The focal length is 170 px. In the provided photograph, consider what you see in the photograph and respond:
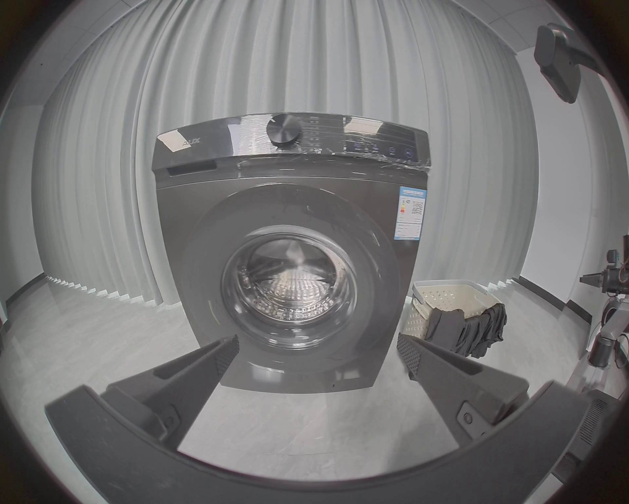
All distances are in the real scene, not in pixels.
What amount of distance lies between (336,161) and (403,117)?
891 millimetres

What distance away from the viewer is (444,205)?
2.783 ft

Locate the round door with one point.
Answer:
[290, 286]

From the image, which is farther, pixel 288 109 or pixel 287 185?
pixel 288 109

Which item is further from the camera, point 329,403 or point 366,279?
point 329,403

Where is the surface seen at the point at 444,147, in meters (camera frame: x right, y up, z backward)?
(0.767, 0.615, -0.752)

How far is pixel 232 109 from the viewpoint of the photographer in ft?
2.049

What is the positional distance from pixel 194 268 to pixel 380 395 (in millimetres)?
753

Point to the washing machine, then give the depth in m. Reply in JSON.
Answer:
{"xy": [288, 250], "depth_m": 0.361}

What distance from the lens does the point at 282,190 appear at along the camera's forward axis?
0.274m

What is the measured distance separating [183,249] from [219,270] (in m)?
0.105

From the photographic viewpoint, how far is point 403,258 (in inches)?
13.96

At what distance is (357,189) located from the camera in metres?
0.300

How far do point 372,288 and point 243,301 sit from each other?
1.091 ft

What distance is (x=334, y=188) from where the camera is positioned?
29.8 centimetres

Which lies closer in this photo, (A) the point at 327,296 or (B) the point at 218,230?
(B) the point at 218,230

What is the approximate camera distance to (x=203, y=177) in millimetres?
276

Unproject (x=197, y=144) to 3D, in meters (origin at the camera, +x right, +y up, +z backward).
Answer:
(-0.222, 0.203, -0.252)

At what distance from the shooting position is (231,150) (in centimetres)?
25.9
